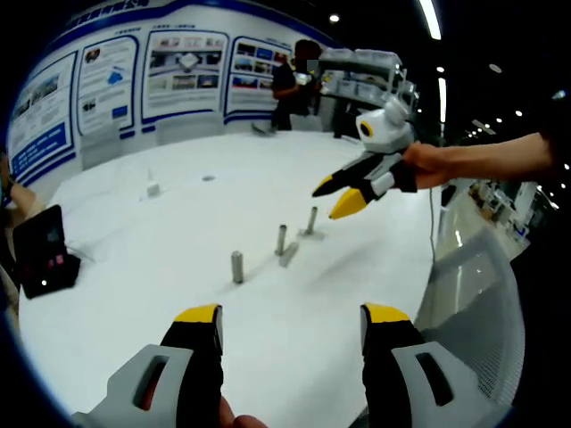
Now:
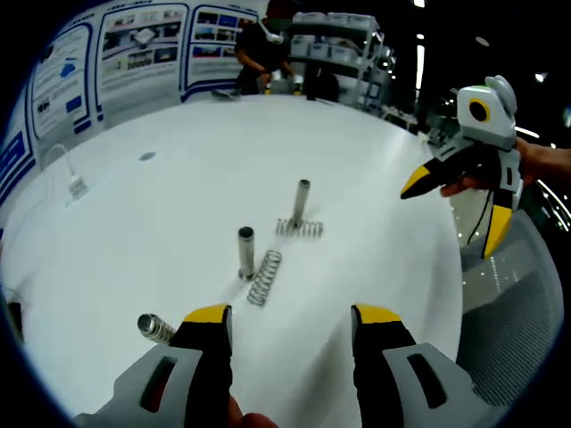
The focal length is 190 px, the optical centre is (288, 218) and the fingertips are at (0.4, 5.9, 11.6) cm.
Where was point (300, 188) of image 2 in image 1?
[312, 212]
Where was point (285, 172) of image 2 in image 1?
[306, 198]
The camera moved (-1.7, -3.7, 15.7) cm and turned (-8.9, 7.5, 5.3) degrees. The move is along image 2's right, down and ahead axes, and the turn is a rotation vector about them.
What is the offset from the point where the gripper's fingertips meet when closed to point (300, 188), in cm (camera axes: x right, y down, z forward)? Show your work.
Same point in image 1: (312, 212)
Lens distortion: small
Corrected for the turn = (312, 212) rotated by (8.9, -7.5, -5.3) degrees = (285, 181)
Shift in x = 285 − 300 = -15 px
Pixels from centre = 285 − 288 = -3 px
Depth = (focal length × move right − pixels from centre × move ahead) ÷ shift = (190 × (-1.7) − (-3) × 15.7) ÷ (-15) = (-323 − (-47.1)) ÷ (-15) = -275.9 ÷ (-15) = 18.4 cm
Right of the camera = (x − centre x) × depth ÷ focal length = (300 − 288) × 18.4 ÷ 190 = 1.2 cm
Down from the camera = (y − centre y) × depth ÷ focal length = (188 − 218) × 18.4 ÷ 190 = -2.9 cm
Offset = (right, down, depth) − fingertips = (1.2, -2.9, 18.4) − (0.4, 5.9, 11.6) = (0.8, -8.8, 6.8) cm
Would the fingertips close on that exact spot? no
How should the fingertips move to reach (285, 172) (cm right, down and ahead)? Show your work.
Same point in image 1: (306, 198)
Lens distortion: small
Corrected for the turn = (306, 198) rotated by (8.9, -7.5, -5.3) degrees = (278, 167)
Shift in x = 278 − 285 = -7 px, too small to triangulate
Depth by eye ≈ 31.0 cm
Right of the camera ≈ -0.4 cm
Down from the camera ≈ -7.7 cm
Offset = (right, down, depth) − fingertips = (-0.4, -7.7, 31.0) − (0.4, 5.9, 11.6) = (-0.8, -13.6, 19.4) cm
Would the fingertips close on that exact spot? no
